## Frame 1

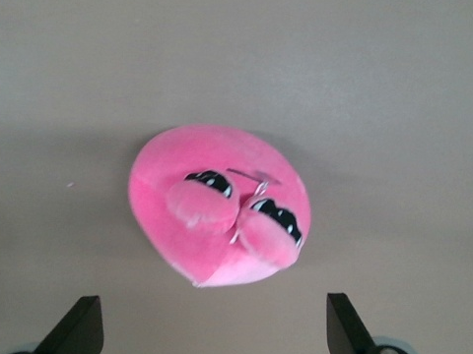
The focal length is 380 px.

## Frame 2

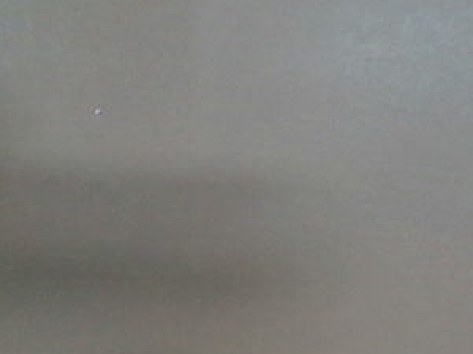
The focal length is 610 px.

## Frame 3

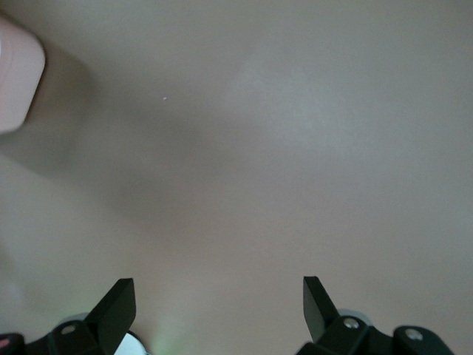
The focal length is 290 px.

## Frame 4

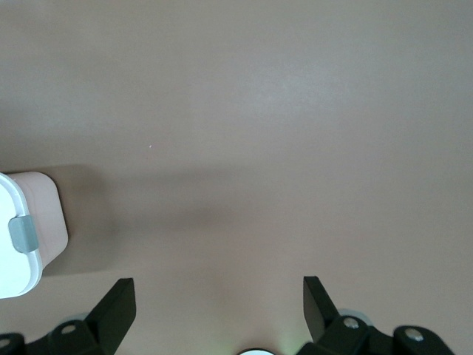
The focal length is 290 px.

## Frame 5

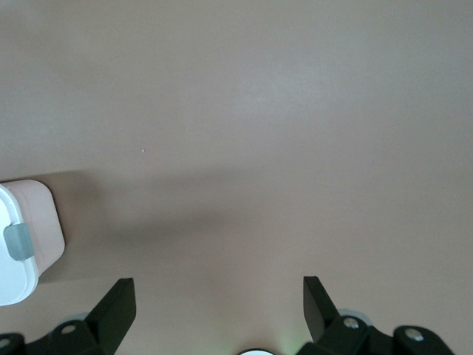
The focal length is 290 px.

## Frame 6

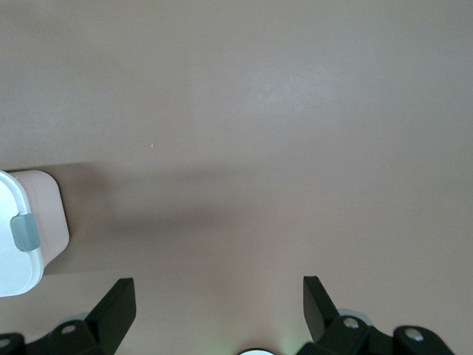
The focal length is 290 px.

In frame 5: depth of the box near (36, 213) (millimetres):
558
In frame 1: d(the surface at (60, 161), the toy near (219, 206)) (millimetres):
263
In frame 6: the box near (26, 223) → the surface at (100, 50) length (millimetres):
361
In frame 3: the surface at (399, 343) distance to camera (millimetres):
93
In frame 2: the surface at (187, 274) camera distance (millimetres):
631
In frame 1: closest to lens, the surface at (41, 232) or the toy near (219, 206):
toy near (219, 206)
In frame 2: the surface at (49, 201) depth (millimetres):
638
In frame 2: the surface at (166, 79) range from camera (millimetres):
606
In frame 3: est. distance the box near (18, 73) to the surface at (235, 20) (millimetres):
370
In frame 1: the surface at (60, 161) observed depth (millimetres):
452
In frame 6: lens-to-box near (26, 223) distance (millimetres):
495
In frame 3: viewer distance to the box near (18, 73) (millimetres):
462
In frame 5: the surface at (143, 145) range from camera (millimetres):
618
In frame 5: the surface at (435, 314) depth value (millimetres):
677
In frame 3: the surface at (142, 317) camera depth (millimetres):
670
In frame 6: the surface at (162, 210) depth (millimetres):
642
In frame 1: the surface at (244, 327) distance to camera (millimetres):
486
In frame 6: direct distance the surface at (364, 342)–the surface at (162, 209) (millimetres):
587
